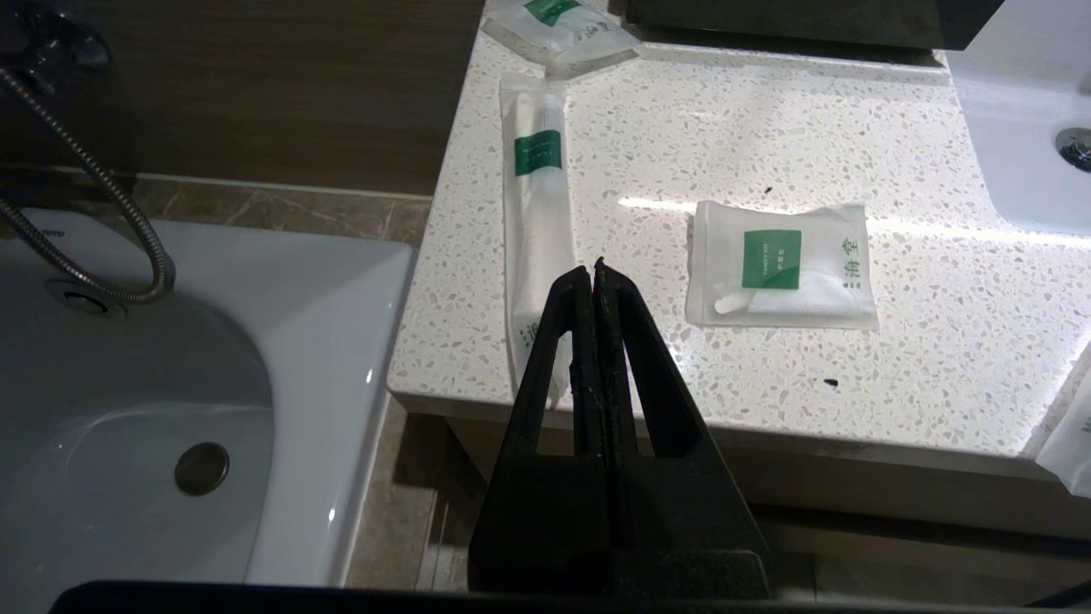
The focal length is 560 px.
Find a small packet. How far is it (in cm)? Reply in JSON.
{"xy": [778, 265], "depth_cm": 26.4}
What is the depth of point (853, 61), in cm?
35.9
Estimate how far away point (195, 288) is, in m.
0.55
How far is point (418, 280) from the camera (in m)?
0.29
